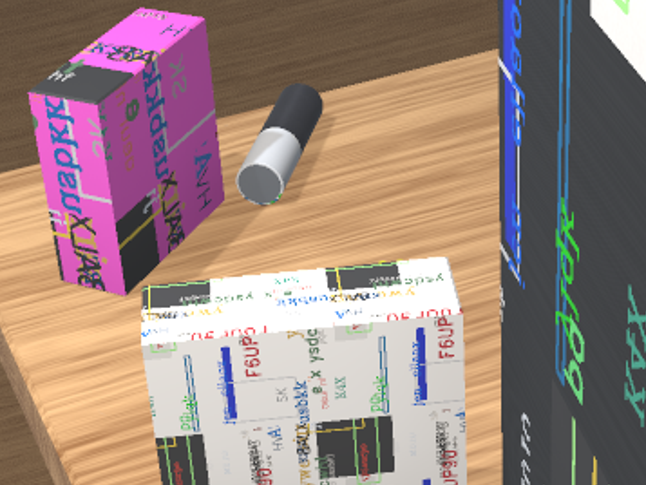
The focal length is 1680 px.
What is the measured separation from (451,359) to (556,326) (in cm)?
6.6

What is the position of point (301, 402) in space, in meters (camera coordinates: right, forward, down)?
(-0.006, 0.443, 0.042)

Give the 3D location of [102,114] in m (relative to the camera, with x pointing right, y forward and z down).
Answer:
(-0.072, 0.544, -0.041)

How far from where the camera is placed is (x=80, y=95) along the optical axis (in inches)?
21.49

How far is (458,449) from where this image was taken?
0.46 meters

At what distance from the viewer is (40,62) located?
2617mm

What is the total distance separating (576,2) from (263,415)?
0.536ft

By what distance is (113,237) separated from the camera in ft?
1.86

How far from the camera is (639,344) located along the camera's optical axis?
1.050ft

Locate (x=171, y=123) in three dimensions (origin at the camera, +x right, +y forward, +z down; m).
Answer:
(-0.053, 0.585, -0.041)

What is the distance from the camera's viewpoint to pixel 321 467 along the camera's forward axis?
0.46 m

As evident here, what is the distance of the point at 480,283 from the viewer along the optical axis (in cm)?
57.5

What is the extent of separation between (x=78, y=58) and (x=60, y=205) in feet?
0.17

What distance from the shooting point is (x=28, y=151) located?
2371mm

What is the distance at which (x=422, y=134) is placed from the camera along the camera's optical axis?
666mm
